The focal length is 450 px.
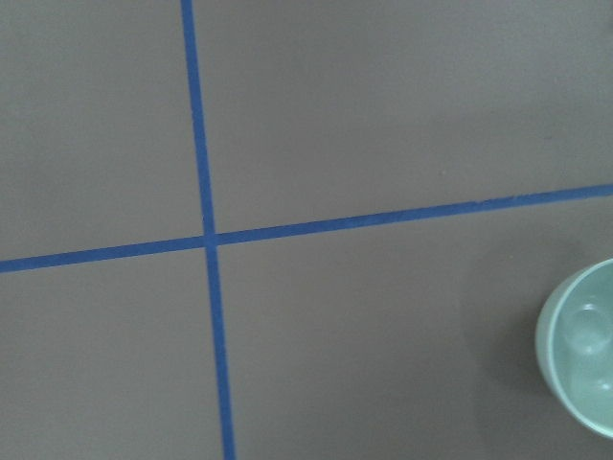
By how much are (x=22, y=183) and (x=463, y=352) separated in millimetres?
403

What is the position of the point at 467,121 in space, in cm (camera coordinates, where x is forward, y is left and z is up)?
(39.8, -14.4, 10.0)

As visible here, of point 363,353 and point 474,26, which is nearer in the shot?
point 363,353

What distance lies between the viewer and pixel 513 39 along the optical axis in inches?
15.96

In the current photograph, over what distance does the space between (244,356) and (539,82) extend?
1.175ft

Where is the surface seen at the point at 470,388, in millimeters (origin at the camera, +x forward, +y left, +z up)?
(381, -140, -134)

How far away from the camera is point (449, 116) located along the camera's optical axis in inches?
15.67

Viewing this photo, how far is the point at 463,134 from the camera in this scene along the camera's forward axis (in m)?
0.40

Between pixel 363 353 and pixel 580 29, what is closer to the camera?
pixel 363 353

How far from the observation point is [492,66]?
1.321 ft

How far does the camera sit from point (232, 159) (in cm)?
38.7

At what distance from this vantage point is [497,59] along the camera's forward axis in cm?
40.3

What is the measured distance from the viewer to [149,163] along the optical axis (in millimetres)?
384

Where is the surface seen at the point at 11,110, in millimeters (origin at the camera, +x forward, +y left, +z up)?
(382, 254, 105)

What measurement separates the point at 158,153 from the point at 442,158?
9.80 inches

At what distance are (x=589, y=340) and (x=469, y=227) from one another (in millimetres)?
141

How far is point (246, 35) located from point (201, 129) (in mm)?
94

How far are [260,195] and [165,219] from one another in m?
0.08

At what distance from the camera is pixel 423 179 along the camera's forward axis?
39.3 cm

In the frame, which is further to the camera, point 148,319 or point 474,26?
point 474,26

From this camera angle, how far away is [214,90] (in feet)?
1.28
